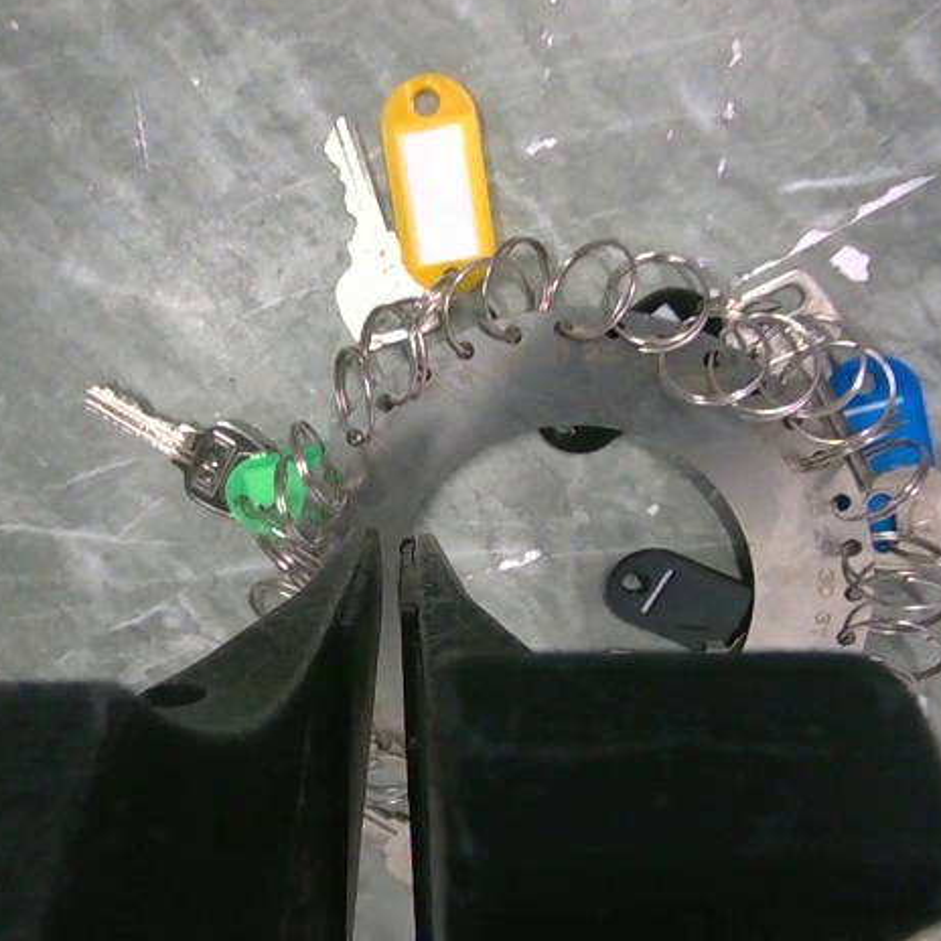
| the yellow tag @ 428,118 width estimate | 0.021 metres |
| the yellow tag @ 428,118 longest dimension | 0.043 metres |
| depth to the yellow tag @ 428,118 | 0.180 metres |
